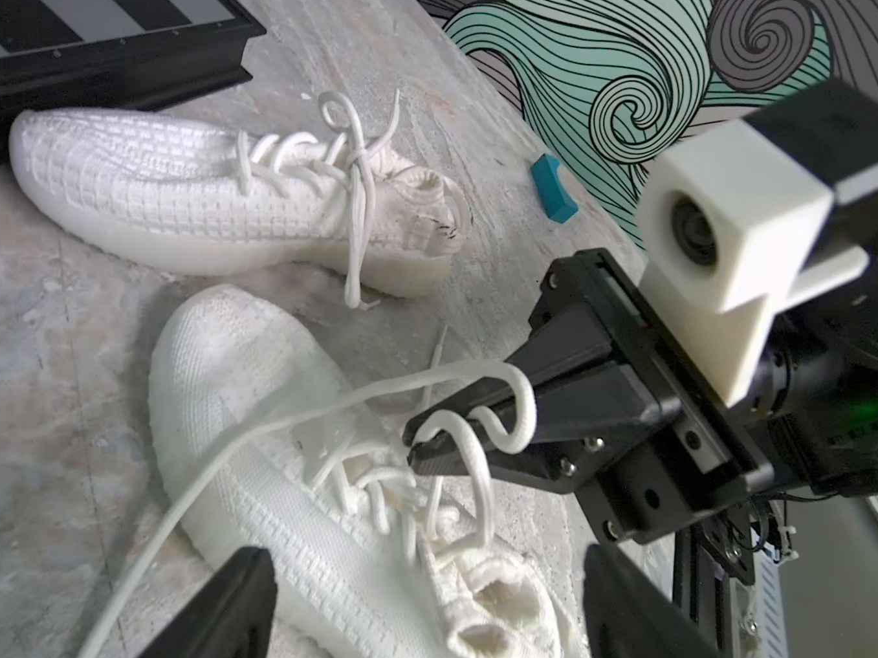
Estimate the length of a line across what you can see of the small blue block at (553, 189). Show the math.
Physical size ≈ 8.1 cm
Edges: (540, 157), (566, 220)
Apparent size = √((566 − 540)² + (220 − 157)²) = 68 px
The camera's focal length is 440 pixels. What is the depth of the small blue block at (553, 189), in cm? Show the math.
Depth = focal length × physical size ÷ apparent size = 440 × 8.1 ÷ 68 = 52.4 cm
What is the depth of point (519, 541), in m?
0.27
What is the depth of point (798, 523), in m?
0.49
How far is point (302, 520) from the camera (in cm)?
17.6
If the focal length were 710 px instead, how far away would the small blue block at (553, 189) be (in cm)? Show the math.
Depth = focal length × physical size ÷ apparent size = 710 × 8.1 ÷ 68 = 84.6 cm
